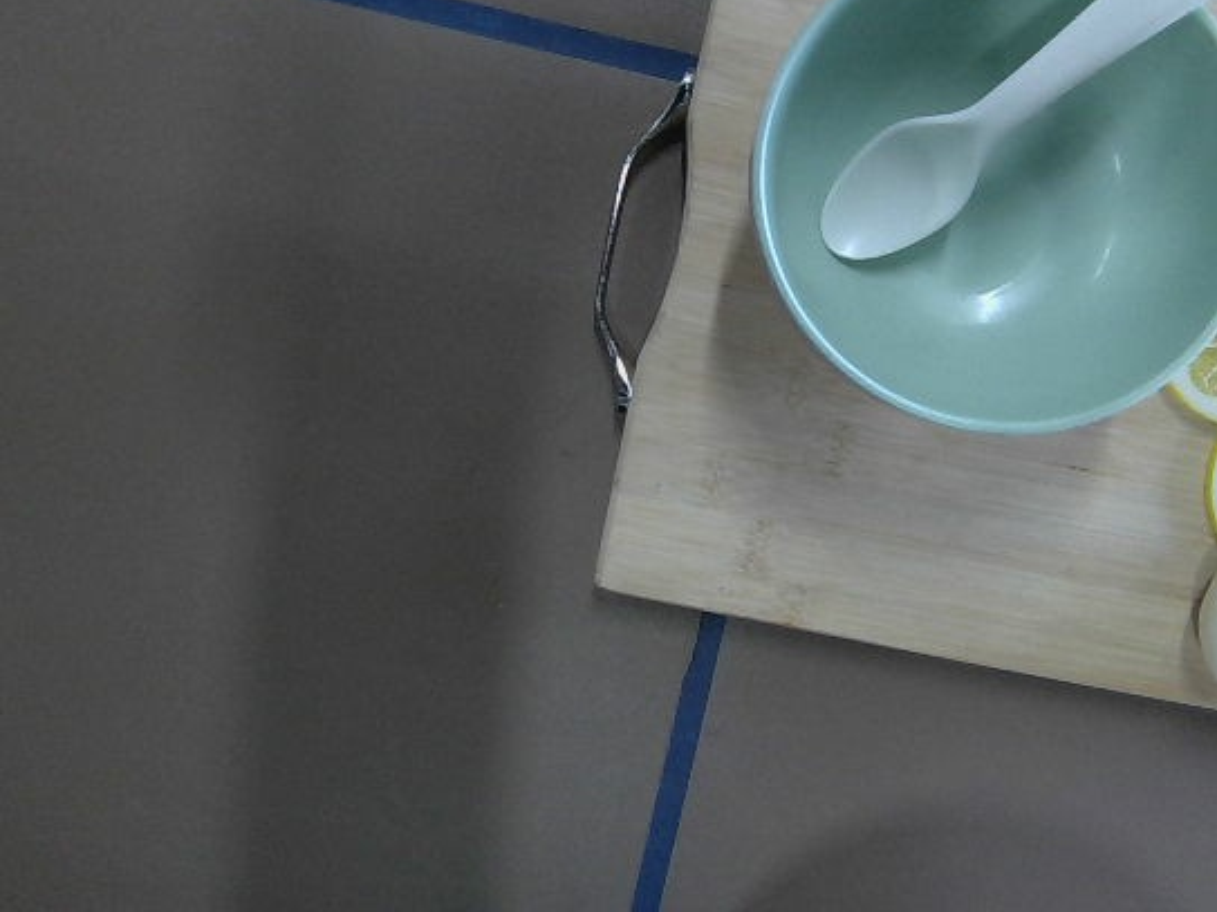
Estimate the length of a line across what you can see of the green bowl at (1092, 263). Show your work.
True span ~ 13.5 cm
Edges: (814, 18), (1204, 341)
Span in the image = sqrt((1204 - 814)**2 + (341 - 18)**2) = 506 px
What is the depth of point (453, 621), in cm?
35.5
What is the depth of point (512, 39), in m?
0.35
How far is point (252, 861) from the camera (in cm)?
35.5
